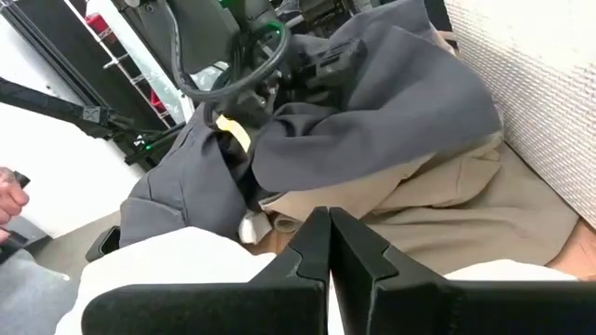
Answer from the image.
- Please report the distance between the lens and the point at 58,235. Reply in plain English.
- I'd say 3.31 meters.
- How far into the scene is the point at 54,82, counting from the camera? Reply in plain English.
- 2.55 meters from the camera.
- I'm checking: the point at 55,17 further than 3.2 meters from the camera? Yes or no?
- no
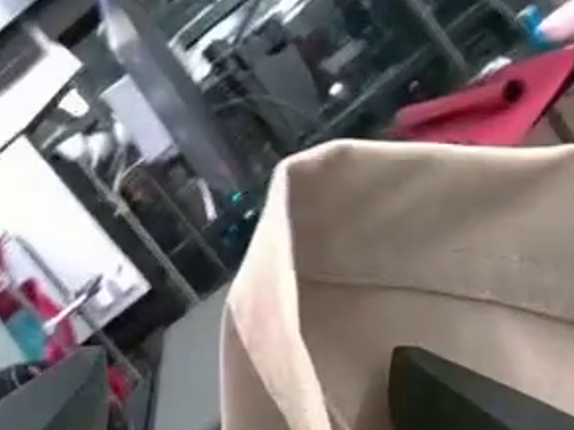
- Please report the distance between the lens and the point at 330,281. Reply in plain English.
- I'd say 0.12 meters.
- How far into the scene is the point at 326,30, counting from the camera? Reply in plain English.
- 3.50 meters from the camera.
- I'm checking: the point at 407,54 further than 2 meters from the camera? Yes or no?
- yes
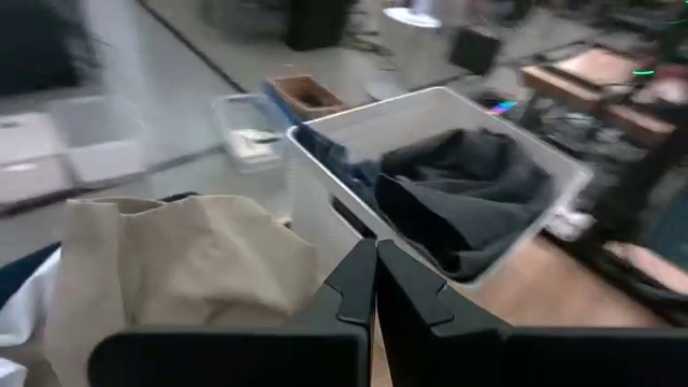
- Please report the distance between the lens and the point at 342,158. Reply in plain English.
- I'd say 0.44 meters.
- How far into the scene is the point at 217,318, counting from the camera? Reply in plain English.
- 0.28 meters from the camera.
- I'm checking: the point at 606,281 further than 1.2 meters from the camera? Yes or no?
- no
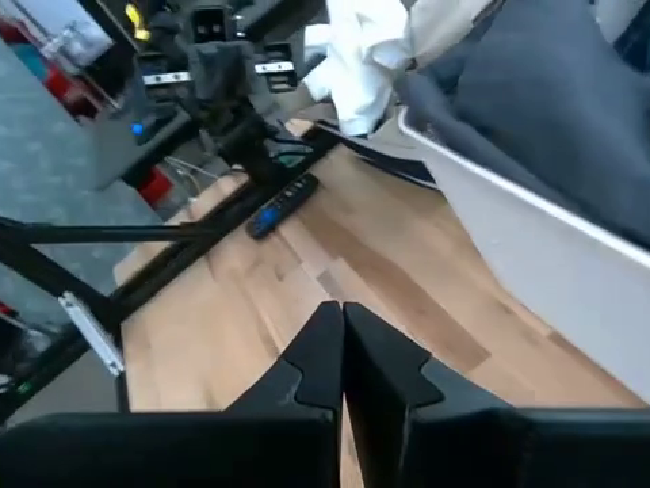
- Please report the distance between the lens and the point at 31,214. Reply in plain English.
- I'd say 2.08 meters.
- How far into the scene is the point at 474,31, counting from the camera? Reply in plain English.
- 0.31 meters from the camera.
- I'm checking: the point at 580,266 further than 0.1 meters from the camera? Yes or no?
- yes
